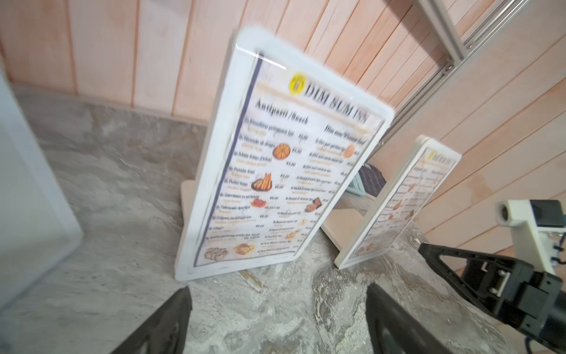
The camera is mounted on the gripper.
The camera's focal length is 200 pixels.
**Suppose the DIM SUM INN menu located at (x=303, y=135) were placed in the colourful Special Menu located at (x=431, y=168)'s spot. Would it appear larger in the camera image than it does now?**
no

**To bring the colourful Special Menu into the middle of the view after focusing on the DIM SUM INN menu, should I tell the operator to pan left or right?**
right

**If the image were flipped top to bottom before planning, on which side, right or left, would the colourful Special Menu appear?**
right

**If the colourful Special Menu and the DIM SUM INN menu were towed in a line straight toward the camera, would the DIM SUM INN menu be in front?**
yes

